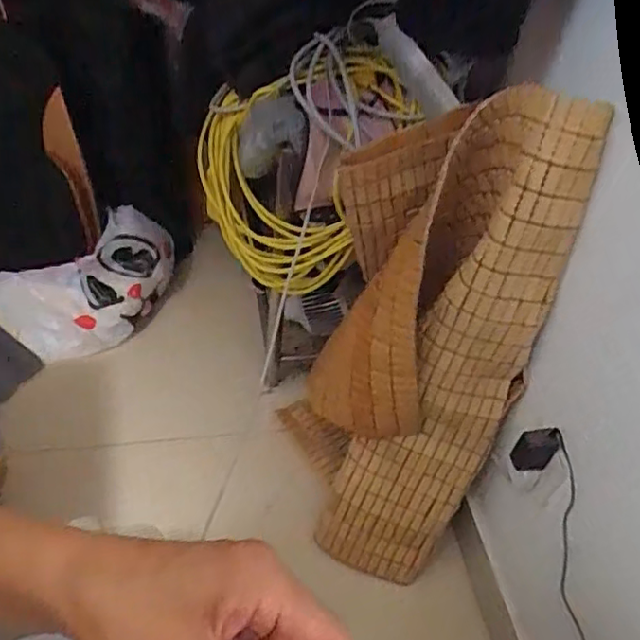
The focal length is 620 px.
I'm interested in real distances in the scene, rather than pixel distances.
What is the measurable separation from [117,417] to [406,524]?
0.616 m

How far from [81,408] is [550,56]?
1.030 meters

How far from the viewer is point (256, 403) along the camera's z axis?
122.3cm

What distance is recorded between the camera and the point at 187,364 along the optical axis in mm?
1272

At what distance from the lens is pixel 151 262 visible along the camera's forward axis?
4.409 ft

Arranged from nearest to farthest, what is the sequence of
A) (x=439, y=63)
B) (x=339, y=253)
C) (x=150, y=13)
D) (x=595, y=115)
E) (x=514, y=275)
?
(x=595, y=115) → (x=514, y=275) → (x=439, y=63) → (x=339, y=253) → (x=150, y=13)

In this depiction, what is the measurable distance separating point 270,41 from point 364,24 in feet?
0.581

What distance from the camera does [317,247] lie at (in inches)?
37.04

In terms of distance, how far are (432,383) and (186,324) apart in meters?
0.639

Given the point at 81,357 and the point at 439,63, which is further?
the point at 81,357

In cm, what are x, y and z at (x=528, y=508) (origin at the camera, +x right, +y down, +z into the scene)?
(29.2, 26.4, 86.4)

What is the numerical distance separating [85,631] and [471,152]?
682 mm

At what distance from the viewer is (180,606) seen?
233 millimetres

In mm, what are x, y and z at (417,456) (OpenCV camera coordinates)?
(148, 207, 934)

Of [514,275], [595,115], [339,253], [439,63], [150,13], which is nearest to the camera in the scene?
[595,115]

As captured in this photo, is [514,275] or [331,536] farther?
[331,536]

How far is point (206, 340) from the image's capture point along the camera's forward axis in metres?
1.299

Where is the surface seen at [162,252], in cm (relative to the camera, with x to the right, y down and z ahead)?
(-34.4, -14.8, 134.8)

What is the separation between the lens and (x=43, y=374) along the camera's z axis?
1.268 meters

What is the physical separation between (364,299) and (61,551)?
662 mm

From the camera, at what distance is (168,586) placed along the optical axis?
237 mm

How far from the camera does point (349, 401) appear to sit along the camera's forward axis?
91.7 cm

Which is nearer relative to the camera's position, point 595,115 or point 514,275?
point 595,115
